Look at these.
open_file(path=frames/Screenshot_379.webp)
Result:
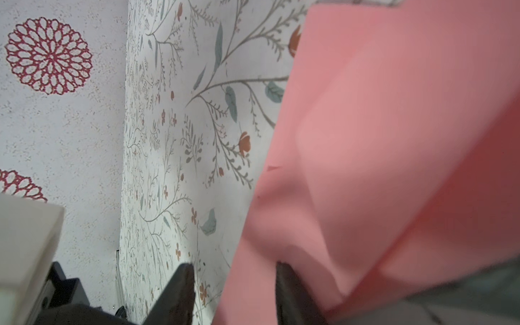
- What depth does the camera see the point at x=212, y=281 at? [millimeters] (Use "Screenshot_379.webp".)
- 160 mm.
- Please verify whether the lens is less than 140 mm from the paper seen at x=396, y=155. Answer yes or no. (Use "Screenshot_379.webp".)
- Yes.
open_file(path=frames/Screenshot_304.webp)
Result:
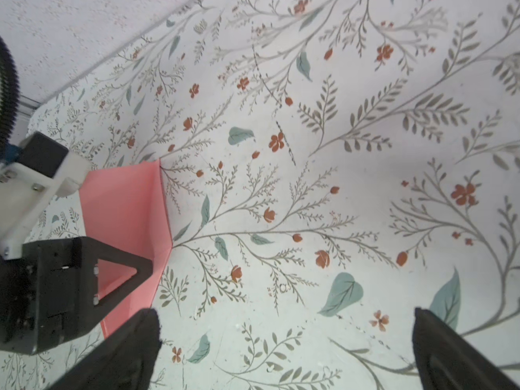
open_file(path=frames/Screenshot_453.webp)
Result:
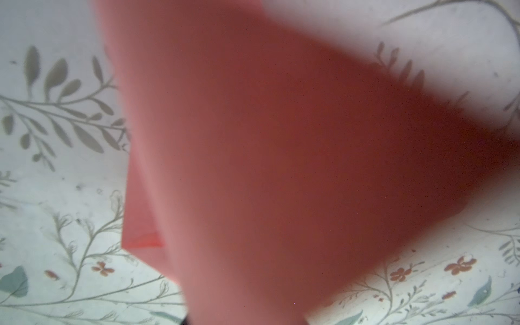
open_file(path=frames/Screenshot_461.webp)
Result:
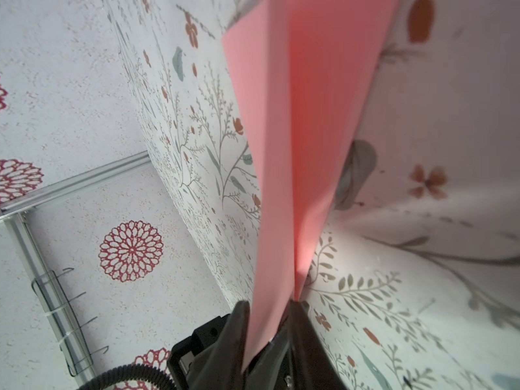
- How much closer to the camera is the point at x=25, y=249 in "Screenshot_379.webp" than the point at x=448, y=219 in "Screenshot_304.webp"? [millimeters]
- 84 mm.
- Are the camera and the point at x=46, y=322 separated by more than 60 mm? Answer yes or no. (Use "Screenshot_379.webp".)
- Yes.
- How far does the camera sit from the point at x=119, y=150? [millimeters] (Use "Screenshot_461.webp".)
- 677 mm.
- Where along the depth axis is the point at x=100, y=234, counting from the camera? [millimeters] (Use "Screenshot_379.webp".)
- 650 mm.
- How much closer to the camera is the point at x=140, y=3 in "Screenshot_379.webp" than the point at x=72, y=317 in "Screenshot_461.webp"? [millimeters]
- 189 mm.
